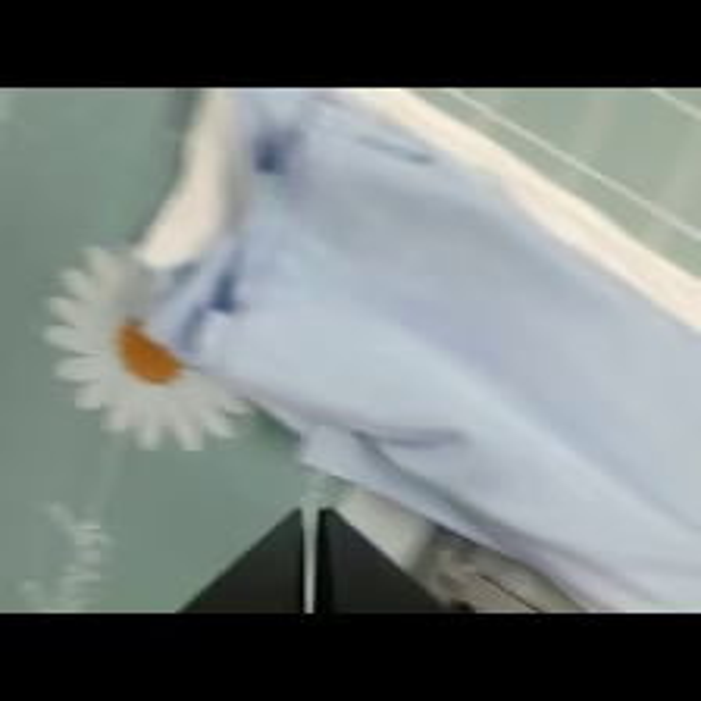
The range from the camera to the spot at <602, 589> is 41.7 cm.
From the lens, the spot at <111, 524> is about 47.4 cm away.
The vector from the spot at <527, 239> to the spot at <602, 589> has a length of 20.7 cm.
